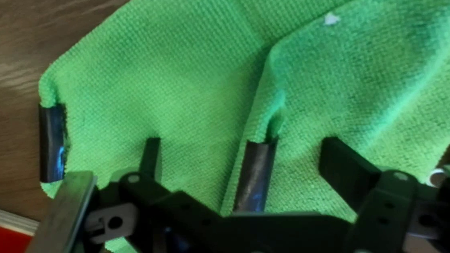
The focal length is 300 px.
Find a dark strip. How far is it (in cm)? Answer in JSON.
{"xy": [52, 119], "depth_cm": 15.3}
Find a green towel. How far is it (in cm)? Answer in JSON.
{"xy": [245, 55], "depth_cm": 14.2}
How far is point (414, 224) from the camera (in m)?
0.114
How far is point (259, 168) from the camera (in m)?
0.154
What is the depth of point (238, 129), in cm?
16.0
